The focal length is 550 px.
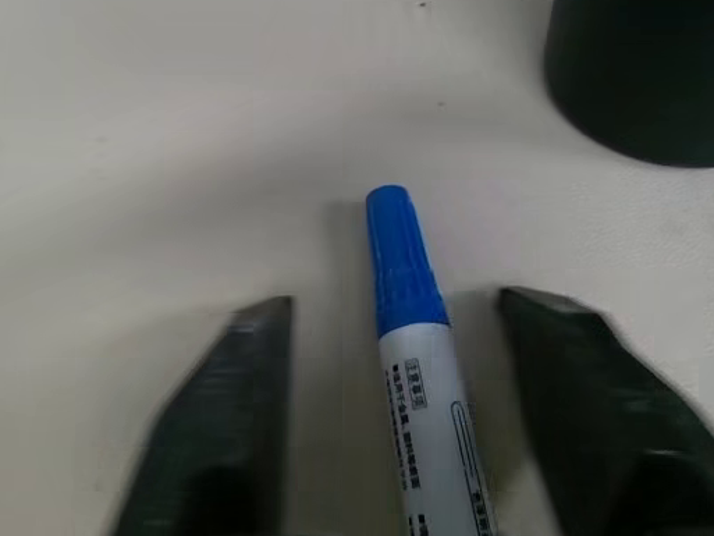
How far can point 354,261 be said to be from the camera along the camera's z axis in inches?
4.62

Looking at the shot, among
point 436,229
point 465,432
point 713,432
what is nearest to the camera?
point 713,432

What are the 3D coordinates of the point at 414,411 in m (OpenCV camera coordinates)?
(0.009, 0.023, 0.091)

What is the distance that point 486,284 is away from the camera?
11.3cm

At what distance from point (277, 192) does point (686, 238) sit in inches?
3.48

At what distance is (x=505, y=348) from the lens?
10.6cm

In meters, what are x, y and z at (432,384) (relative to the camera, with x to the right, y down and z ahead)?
(0.012, 0.019, 0.092)

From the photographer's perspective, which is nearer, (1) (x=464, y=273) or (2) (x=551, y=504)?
(2) (x=551, y=504)

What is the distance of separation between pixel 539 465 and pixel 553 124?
3.14 inches

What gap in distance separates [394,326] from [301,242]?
1.30 inches

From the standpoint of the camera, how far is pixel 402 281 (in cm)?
10.1

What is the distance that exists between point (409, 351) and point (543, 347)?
0.022 meters

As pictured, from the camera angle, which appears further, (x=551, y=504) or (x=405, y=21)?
(x=405, y=21)

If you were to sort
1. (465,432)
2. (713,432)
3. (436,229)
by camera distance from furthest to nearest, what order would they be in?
(436,229) → (465,432) → (713,432)

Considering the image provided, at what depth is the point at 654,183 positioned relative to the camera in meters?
0.122

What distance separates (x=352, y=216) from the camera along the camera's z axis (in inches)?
4.81

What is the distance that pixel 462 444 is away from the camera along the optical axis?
0.089m

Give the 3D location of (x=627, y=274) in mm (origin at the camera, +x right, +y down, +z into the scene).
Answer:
(54, 1, 112)

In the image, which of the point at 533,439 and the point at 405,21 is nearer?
the point at 533,439

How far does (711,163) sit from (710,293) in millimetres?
32

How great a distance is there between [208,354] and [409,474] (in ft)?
0.125

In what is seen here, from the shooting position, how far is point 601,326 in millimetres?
83

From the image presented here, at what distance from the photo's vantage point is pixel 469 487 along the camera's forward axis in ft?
0.281
